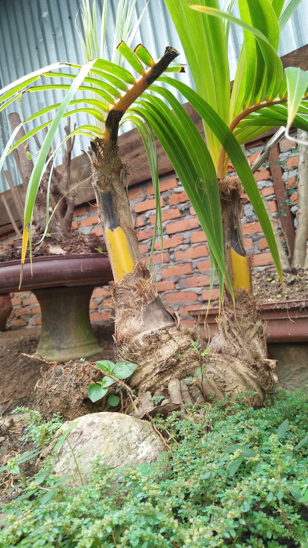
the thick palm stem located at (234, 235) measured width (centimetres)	3.2
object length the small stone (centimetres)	16.6
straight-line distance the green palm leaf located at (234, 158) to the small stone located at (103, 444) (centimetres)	43.5
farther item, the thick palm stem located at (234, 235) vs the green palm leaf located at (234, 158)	thick palm stem
